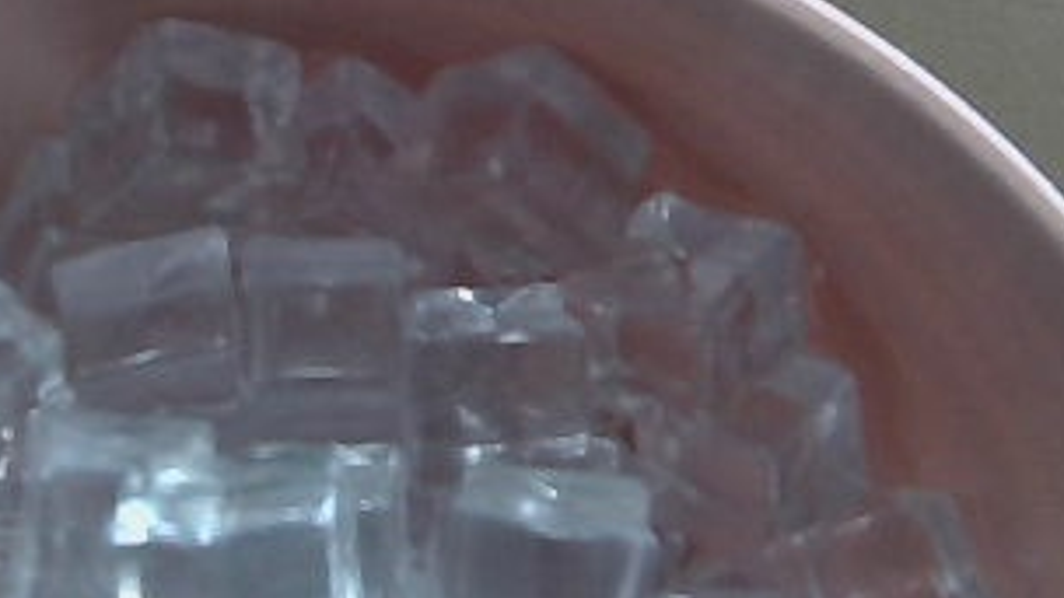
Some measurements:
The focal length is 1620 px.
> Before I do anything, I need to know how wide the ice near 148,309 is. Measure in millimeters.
Around 21 mm across.
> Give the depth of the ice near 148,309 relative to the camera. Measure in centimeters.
Looks like 20.4 cm.
